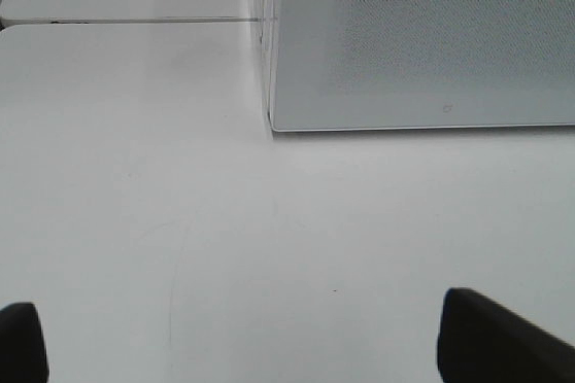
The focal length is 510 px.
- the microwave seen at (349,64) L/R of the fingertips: right
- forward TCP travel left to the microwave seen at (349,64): 0.39 m
